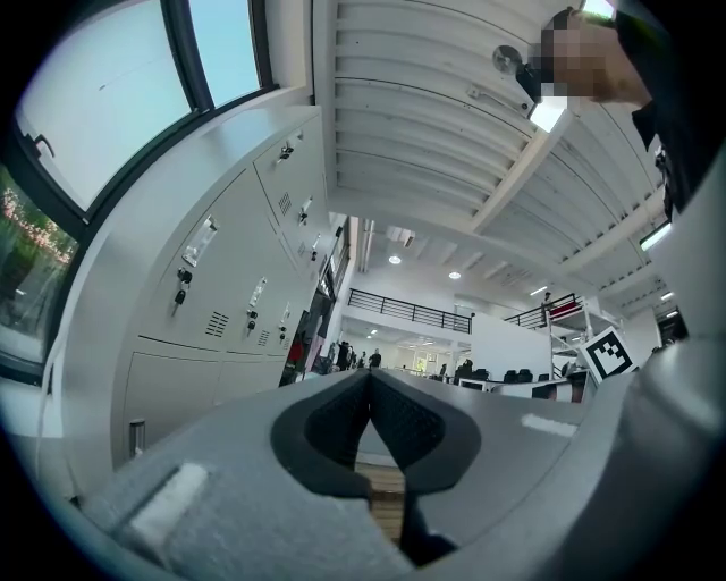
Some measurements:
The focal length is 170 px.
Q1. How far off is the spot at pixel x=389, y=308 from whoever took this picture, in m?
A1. 5.874 meters.

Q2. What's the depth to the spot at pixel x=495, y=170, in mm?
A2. 1281 millimeters.

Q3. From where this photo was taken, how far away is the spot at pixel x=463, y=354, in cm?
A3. 594.2 centimeters.

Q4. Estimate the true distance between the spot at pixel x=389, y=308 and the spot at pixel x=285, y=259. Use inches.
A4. 213.4 inches.

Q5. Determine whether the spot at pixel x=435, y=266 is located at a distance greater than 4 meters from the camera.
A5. Yes.

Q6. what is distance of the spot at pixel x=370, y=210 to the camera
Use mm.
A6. 1950 millimeters.

